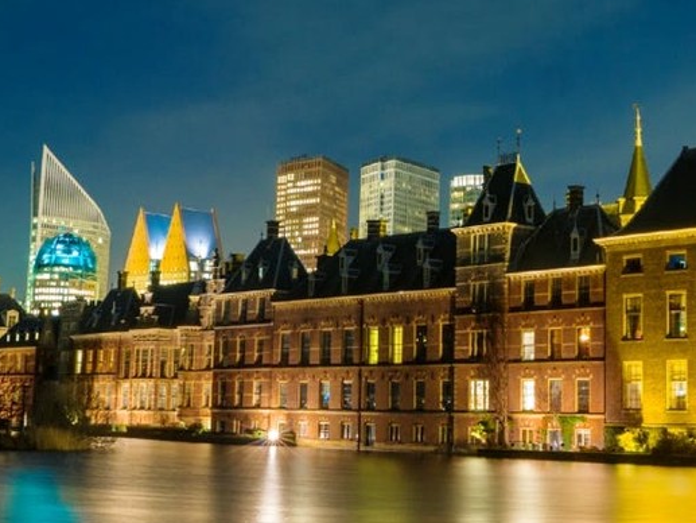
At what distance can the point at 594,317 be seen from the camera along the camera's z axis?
69.8 meters

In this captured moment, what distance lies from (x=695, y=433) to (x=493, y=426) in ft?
50.5

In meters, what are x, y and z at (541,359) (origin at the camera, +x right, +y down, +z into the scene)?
(11.11, 5.59, 72.03)

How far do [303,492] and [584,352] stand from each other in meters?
39.7

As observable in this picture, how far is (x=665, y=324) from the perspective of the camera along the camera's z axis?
208 ft

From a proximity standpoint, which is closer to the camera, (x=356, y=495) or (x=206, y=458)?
(x=356, y=495)

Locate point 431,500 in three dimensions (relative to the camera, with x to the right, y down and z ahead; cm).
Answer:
(202, 575, 3050)

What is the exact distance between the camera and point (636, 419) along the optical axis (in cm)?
6463

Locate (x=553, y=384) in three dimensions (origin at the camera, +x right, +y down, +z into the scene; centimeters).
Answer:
(1165, 697, 7104)

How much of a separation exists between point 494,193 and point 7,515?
54943mm

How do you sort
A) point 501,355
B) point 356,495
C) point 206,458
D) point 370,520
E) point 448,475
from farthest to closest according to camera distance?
point 501,355, point 206,458, point 448,475, point 356,495, point 370,520

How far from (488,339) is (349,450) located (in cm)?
1056

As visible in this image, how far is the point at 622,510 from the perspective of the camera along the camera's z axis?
27408 millimetres

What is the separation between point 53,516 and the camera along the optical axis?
24.7 metres

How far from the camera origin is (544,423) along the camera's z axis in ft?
233

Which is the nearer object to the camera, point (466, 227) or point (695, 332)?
point (695, 332)

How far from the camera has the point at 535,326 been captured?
73.1 meters

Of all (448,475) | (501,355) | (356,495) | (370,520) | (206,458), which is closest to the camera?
(370,520)

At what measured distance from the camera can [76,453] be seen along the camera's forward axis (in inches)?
2268

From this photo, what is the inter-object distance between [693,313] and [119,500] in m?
39.9

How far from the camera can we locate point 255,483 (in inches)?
1460

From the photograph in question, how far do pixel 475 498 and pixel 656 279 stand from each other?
116 ft

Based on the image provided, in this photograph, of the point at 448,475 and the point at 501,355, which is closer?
the point at 448,475
